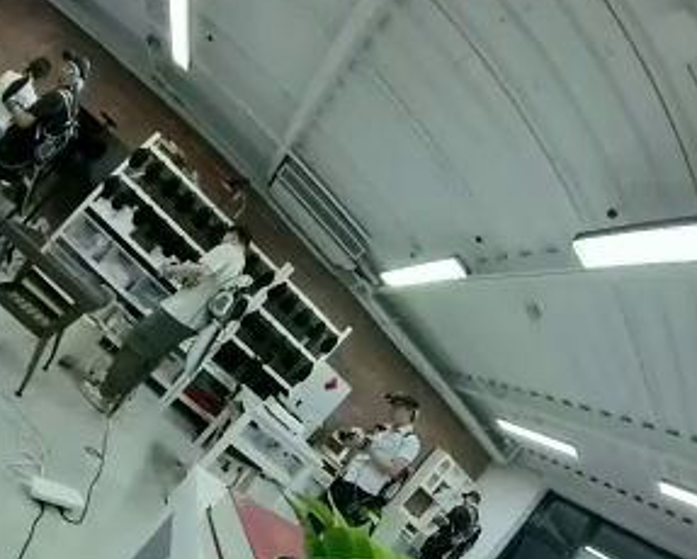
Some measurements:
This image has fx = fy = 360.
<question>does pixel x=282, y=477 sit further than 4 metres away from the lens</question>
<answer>nope</answer>
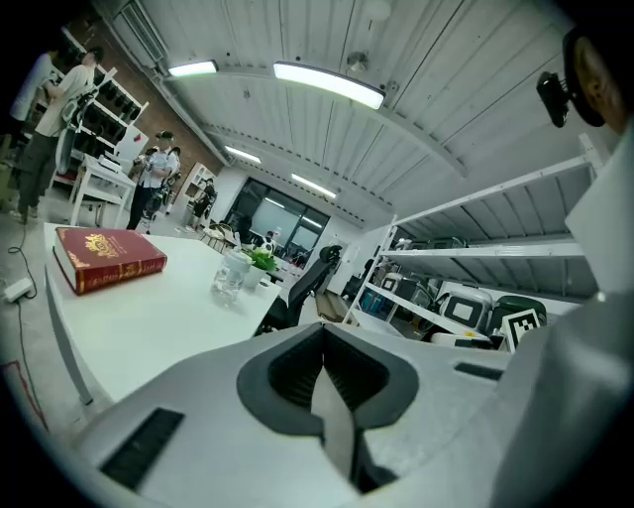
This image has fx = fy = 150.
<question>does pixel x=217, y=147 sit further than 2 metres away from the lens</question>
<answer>yep</answer>
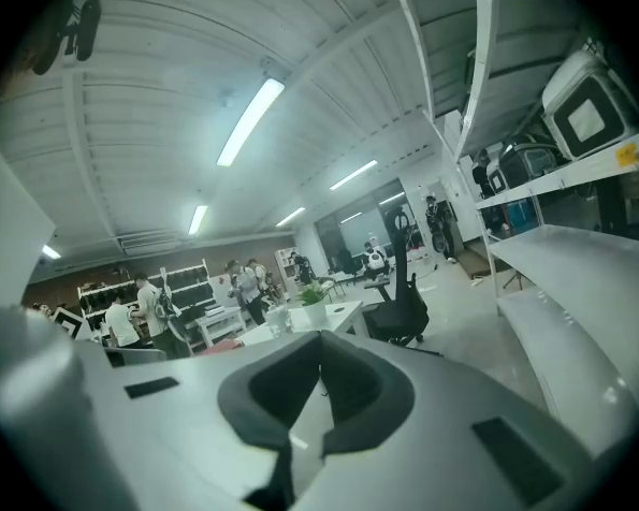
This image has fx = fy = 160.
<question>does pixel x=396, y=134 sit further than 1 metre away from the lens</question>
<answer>yep</answer>
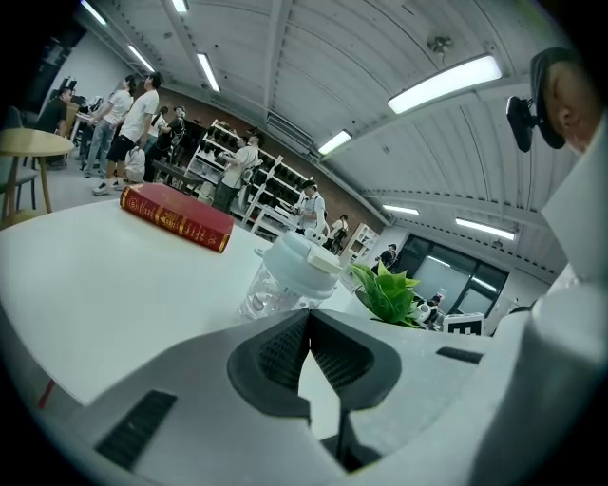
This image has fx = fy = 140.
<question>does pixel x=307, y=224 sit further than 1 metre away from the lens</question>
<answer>yep</answer>
